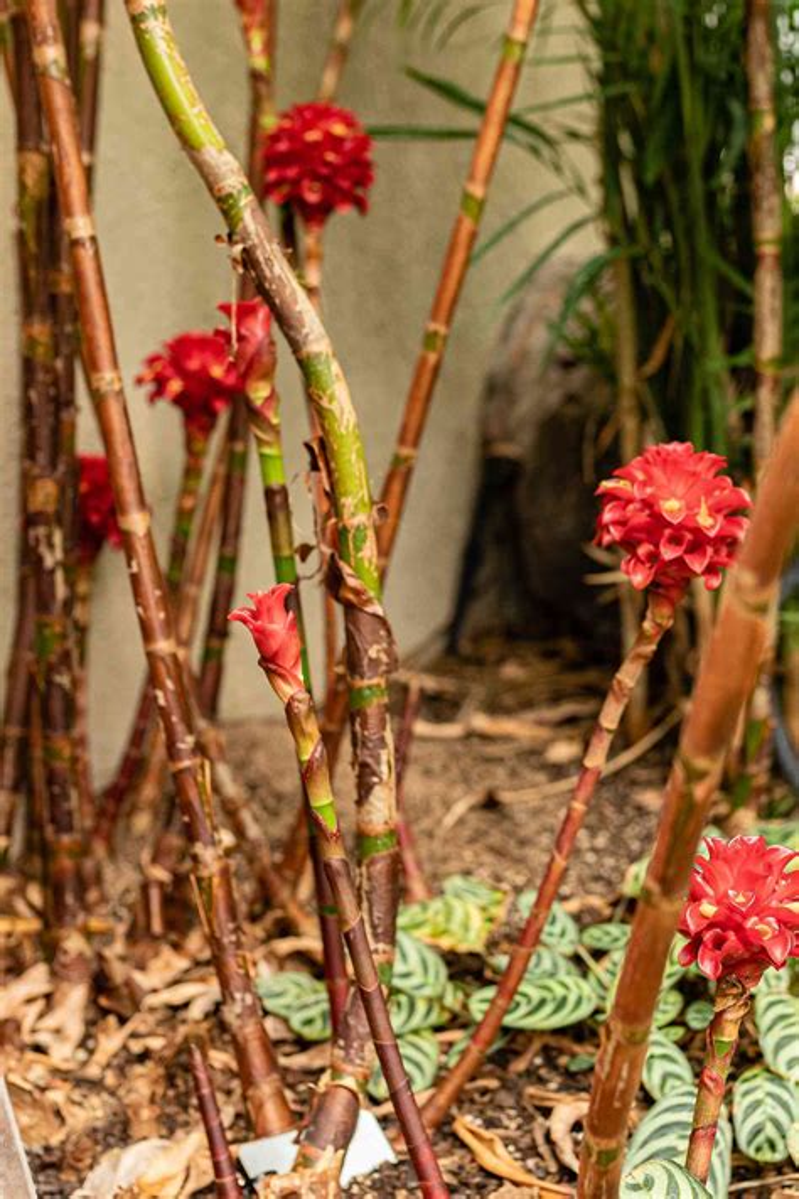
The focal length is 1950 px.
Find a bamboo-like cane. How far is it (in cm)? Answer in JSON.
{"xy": [287, 574], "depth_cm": 129.7}
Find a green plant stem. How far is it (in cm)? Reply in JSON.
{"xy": [558, 855], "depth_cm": 126.2}
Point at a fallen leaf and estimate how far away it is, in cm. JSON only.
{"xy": [563, 1130], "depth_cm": 135.1}
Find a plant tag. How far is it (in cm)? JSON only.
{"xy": [354, 1157], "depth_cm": 130.5}
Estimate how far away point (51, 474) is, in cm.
157.0
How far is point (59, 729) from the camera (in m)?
1.58
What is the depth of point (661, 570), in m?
1.17
